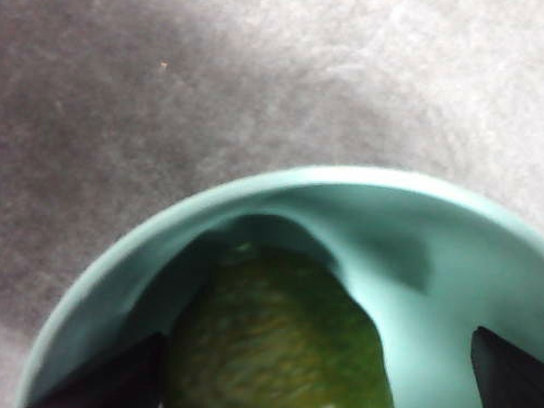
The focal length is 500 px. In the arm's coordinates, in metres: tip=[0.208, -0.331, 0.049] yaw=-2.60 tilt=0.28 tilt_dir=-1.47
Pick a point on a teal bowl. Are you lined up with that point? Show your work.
Teal bowl: at (439, 264)
Going straight down, the gripper lands at: (325, 344)
Error right in the image ≈ 0.032 m
Error up in the image ≈ 0.018 m
Image right, in the arm's axes = (cos(yaw), sin(yaw)) = (cos(-2.60), sin(-2.60)) = (-0.857, -0.516)
Image up, in the arm's axes = (-sin(yaw), cos(yaw)) = (0.516, -0.857)
Move = error right · image right + error up · image up = 0.032 · (-0.857, -0.516) + 0.018 · (0.516, -0.857) = (-0.018, -0.032) m
Goal = tip + move = (0.208, -0.331) + (-0.018, -0.032) = (0.190, -0.363) m
Distance to move = √((-0.018)² + (-0.032)²) = 0.037 m
Lined up (within 0.02 m)? 0.037 ≥ 0.02, so no
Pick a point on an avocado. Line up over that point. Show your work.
Avocado: at (278, 396)
Going straight down, the gripper lands at: (325, 344)
Error right in the image ≈ -0.012 m
Error up in the image ≈ 0.003 m
Image right, in the arm's axes = (cos(yaw), sin(yaw)) = (cos(-2.60), sin(-2.60)) = (-0.857, -0.516)
Image up, in the arm's axes = (-sin(yaw), cos(yaw)) = (0.516, -0.857)
Move = error right · image right + error up · image up = -0.012 · (-0.857, -0.516) + 0.003 · (0.516, -0.857) = (0.012, 0.004) m
Goal = tip + move = (0.208, -0.331) + (0.012, 0.004) = (0.220, -0.327) m
Distance to move = √(0.012² + 0.004²) = 0.013 m
Lined up already (within 0.02 m)? 0.013 < 0.02, so yes
